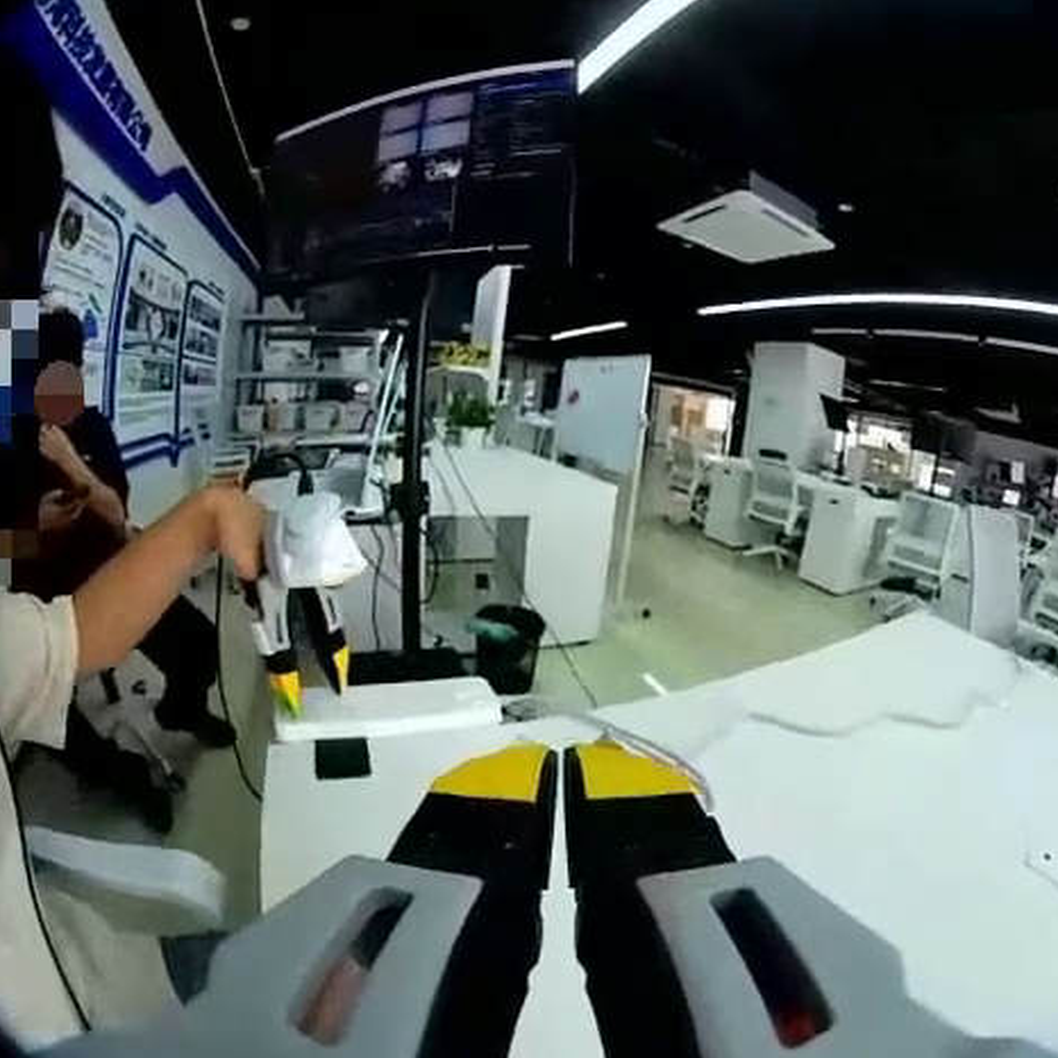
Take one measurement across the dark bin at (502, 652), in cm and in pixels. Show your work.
True size ≈ 21.6 cm
Edge pixels: (477, 649), (536, 649)
Size in pixels = 536 - 477 = 59 px
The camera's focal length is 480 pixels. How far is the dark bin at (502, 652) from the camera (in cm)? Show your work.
Depth = focal length · true size / size in pixels = 480 · 21.6 / 59 = 175.7 cm
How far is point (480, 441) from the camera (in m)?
3.06
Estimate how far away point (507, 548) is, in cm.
209.6
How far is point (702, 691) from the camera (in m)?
0.53
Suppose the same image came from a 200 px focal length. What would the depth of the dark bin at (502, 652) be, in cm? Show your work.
Depth = focal length · true size / size in pixels = 200 · 21.6 / 59 = 73.2 cm
